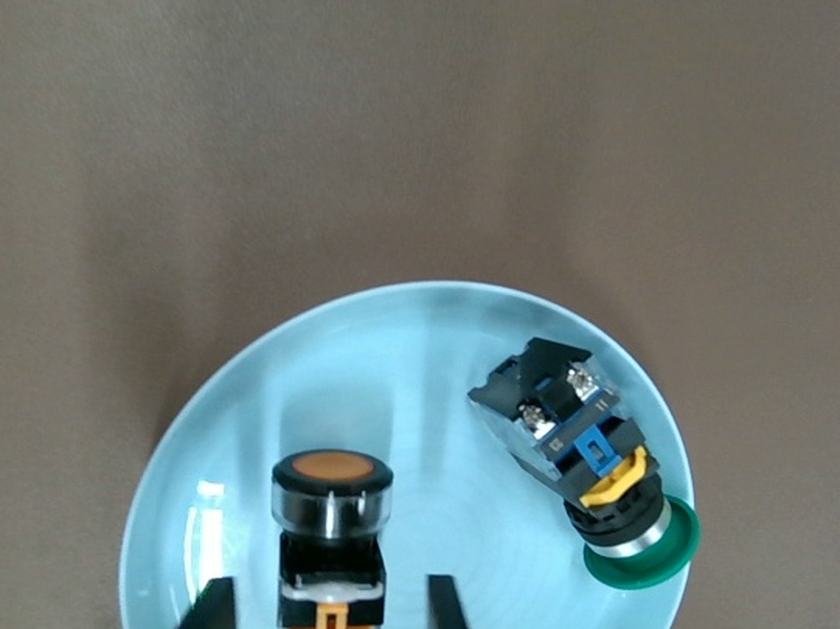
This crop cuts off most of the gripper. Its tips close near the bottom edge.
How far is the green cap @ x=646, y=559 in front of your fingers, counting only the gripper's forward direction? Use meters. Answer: Roughly 0.022 m.
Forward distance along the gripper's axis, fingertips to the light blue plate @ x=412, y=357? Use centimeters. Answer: 3.0 cm forward.
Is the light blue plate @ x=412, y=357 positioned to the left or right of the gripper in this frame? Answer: Right.
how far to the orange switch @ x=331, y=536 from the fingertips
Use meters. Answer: The gap is 0.020 m.
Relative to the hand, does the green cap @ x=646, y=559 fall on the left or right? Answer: Right.
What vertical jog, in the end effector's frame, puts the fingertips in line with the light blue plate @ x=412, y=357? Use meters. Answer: You'd move 0.067 m up.
